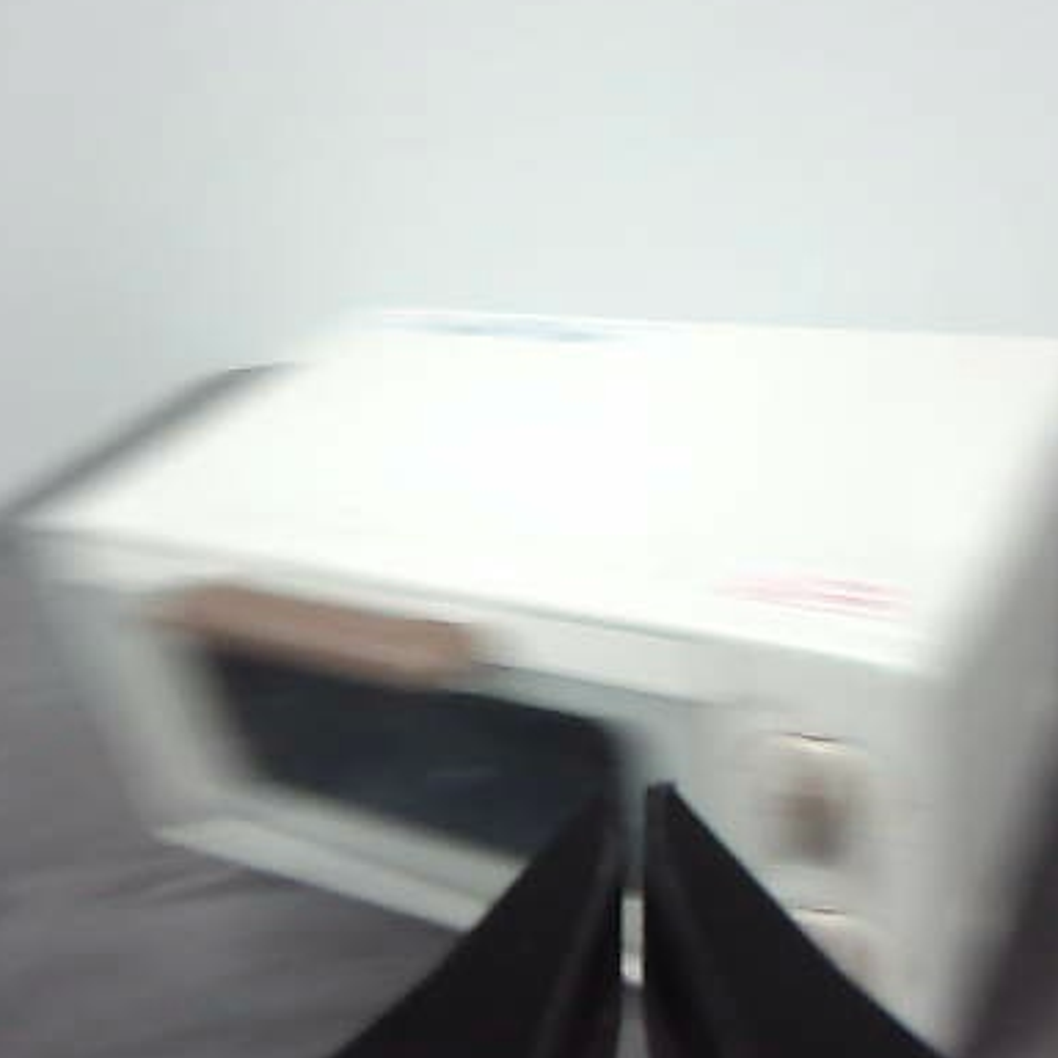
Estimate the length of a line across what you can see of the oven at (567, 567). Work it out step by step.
Real size ≈ 25.7 cm
Opposite edges: (483, 906), (628, 323)
Apparent size = √((628 − 483)² + (906 − 323)²) = 601 px
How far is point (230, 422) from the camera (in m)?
0.541
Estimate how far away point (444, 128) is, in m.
0.899
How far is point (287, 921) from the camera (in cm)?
56.5
